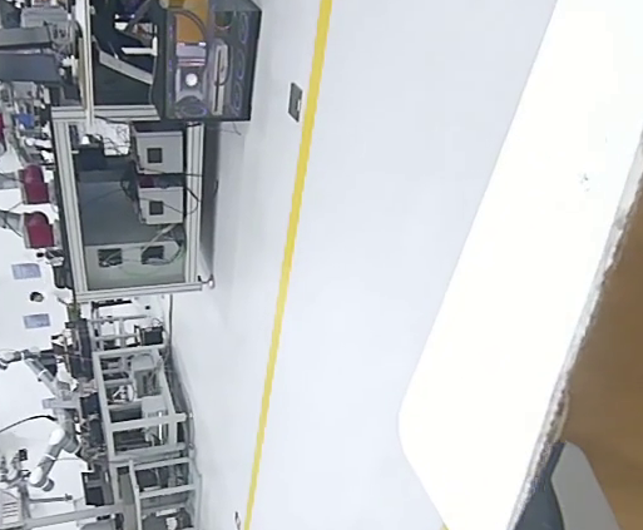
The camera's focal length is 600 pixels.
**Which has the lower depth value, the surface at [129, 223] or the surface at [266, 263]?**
the surface at [266, 263]

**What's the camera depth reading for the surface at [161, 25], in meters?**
2.70 m

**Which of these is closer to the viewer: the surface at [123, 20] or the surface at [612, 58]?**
the surface at [612, 58]

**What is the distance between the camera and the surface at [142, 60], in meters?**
2.95 m

